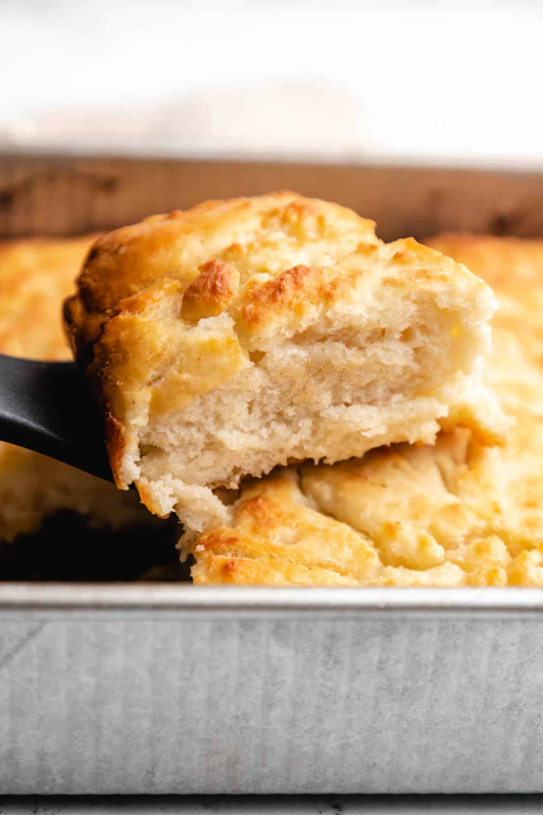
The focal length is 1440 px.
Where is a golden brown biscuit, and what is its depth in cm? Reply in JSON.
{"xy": [270, 346], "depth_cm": 27.3}
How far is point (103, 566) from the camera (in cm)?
32.9
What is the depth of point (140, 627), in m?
0.24
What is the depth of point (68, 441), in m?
0.28
